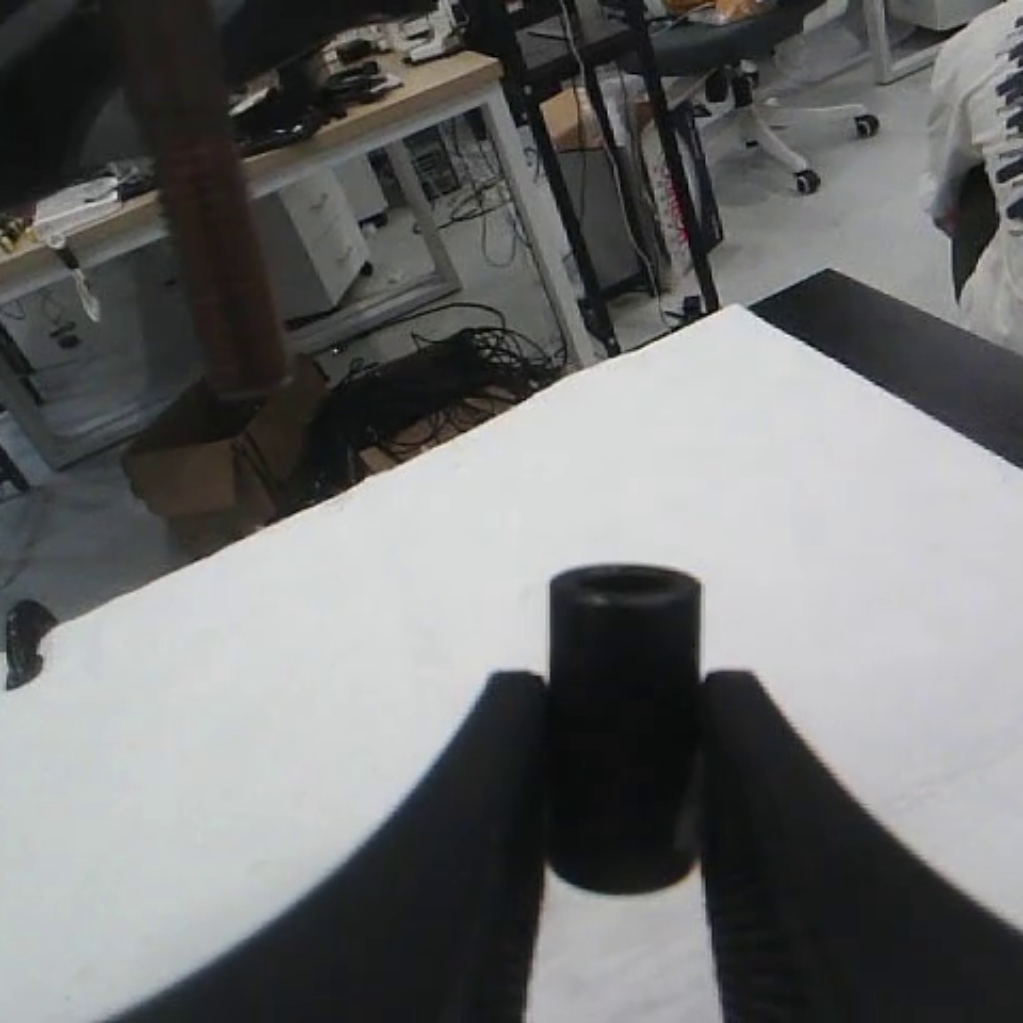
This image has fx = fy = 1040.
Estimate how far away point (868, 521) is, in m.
0.518
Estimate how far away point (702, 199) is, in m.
2.591
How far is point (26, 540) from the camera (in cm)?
242.5
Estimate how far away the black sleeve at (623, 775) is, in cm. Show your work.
Real span ≈ 3.5 cm
Edges: (623, 565), (623, 894)
Span in the image = 894 - 565 = 329 px
Distance from the camera = focal length × real span / span in the image = 1040 × 3.5 / 329 = 11.1 cm
